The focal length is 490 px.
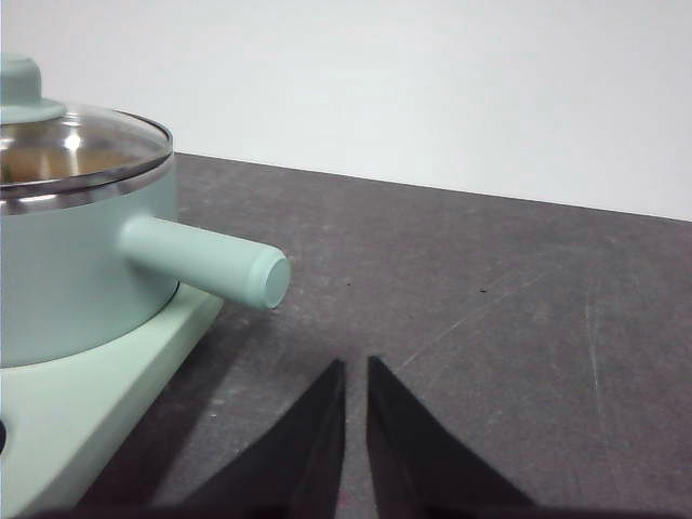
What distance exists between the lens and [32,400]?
22.1 cm

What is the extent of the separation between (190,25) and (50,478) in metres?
0.656

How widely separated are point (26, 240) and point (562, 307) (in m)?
0.411

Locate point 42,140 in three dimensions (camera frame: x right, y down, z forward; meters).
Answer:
(-0.155, -0.059, 0.243)

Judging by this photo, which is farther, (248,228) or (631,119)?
(631,119)

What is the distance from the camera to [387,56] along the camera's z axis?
665 mm

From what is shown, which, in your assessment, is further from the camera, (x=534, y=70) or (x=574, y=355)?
(x=534, y=70)

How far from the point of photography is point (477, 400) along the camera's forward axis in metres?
0.329

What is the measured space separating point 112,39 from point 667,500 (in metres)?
0.819

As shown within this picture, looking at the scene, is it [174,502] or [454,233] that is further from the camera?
[454,233]

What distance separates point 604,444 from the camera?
305 millimetres

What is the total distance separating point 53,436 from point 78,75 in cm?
70.1

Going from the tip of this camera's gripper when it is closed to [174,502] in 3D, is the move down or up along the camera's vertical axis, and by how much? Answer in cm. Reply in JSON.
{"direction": "down", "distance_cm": 9.2}

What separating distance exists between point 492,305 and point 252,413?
0.788ft

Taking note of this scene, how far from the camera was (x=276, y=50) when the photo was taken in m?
0.683

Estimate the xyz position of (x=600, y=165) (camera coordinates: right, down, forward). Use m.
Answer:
(0.343, -0.129, 0.683)

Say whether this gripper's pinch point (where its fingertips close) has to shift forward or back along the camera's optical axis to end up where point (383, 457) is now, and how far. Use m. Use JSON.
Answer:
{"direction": "back", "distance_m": 0.027}

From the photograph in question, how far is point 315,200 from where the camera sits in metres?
0.631

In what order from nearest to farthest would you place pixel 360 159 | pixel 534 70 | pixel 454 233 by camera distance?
pixel 454 233 < pixel 534 70 < pixel 360 159

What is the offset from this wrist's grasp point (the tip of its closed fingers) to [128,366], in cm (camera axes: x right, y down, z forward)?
(-11.5, 2.5, 12.3)

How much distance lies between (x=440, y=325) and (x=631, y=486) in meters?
0.169

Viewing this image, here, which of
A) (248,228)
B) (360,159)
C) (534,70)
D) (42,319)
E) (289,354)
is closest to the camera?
(42,319)

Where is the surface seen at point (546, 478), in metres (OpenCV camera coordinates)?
(0.109, 0.125, 0.279)

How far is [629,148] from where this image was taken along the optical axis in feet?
2.193

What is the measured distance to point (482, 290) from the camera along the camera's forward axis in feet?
1.521

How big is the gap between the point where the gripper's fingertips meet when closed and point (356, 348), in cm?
24.5

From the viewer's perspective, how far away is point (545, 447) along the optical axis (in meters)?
0.298
